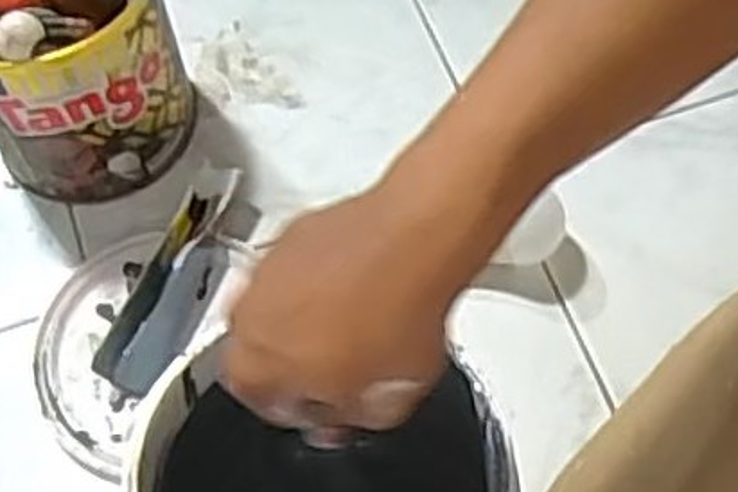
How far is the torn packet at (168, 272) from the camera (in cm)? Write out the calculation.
Edges: (240, 170), (116, 397)
True span ≈ 17.8 cm
Span in pixels = sqrt((240 - 116)^2 + (397 - 170)^2) = 259 px
Focal length ≈ 1110 px
Depth = focal length * true span / span in pixels = 1110 * 17.8 / 259 = 76.3 cm
